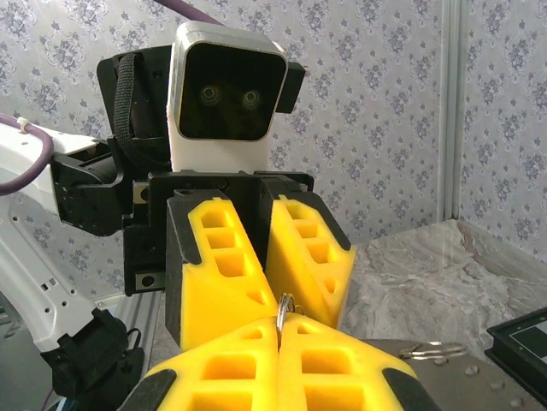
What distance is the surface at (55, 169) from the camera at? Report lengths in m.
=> About 0.255 meters
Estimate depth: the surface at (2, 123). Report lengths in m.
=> About 0.306 meters
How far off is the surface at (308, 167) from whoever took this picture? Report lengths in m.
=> About 0.750 meters
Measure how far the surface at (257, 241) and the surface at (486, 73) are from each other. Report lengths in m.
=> About 0.724 meters
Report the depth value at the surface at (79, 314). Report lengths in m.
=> About 0.407 meters
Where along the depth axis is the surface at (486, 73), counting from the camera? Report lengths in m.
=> About 0.667 meters
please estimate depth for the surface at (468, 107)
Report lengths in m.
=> About 0.733 meters
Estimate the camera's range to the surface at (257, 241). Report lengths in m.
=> About 0.164 meters
